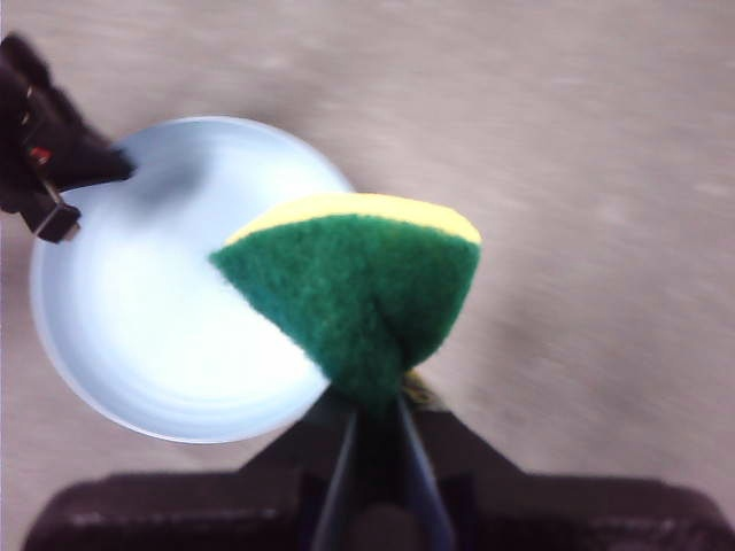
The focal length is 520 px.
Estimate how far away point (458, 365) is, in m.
0.352
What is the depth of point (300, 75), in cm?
45.9
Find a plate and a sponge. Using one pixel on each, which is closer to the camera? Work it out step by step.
Plate: at (146, 332), depth ≈ 35.1 cm
Sponge: at (361, 276), depth ≈ 10.2 cm
Comparison: 10.2 < 35.1
Closer: sponge
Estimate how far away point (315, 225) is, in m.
0.102
